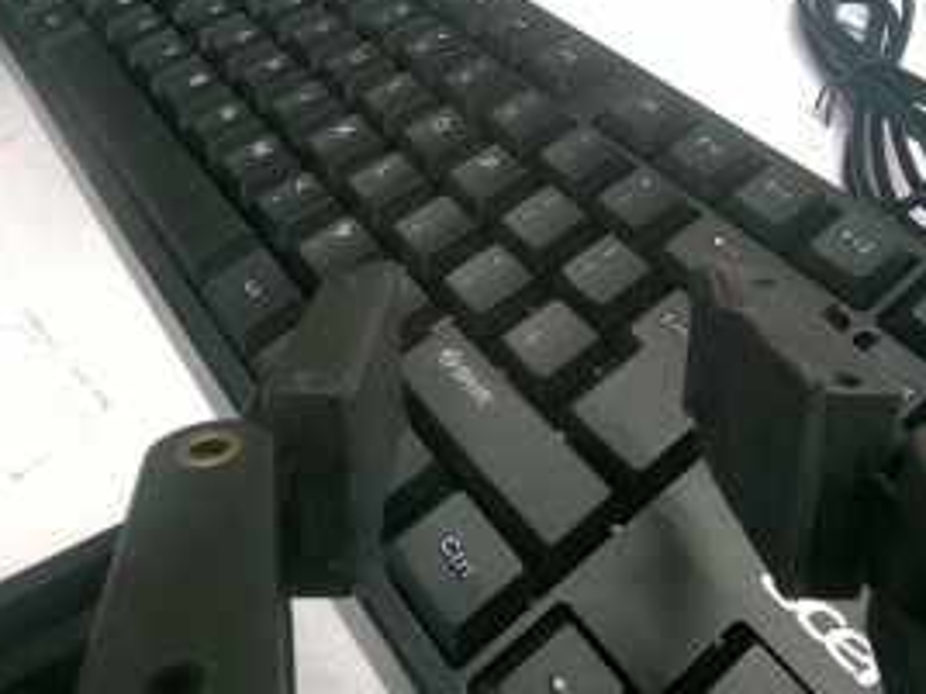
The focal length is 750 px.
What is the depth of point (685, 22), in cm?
23.8
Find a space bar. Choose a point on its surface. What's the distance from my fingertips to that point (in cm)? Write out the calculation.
Where the fingertips would meet: at (538, 322), depth ≈ 11.2 cm
Space bar: at (202, 233), depth ≈ 16.9 cm
Forward = object depth − fingertip depth = 16.9 − 11.2 = 5.7 cm
Right of the fingertips ≈ -7.1 cm
Down from the fingertips ≈ -1.7 cm
Straight-line distance = √(forward² + right² + down²) = √(5.7² + (-7.1)² + (-1.7)²) = 9.3 cm
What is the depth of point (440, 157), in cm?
17.5
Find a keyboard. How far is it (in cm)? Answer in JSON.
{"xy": [326, 105], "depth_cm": 19.0}
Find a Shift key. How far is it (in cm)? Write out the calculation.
Location: (520, 467)
Edge pixels: (418, 345), (587, 550)
Span in pixels = √((587 − 418)² + (550 − 345)²) = 266 px
Real span ≈ 4.8 cm
Distance from the camera = focal length × real span / span in pixels = 750 × 4.8 / 266 = 13.5 cm
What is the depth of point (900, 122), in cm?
18.4
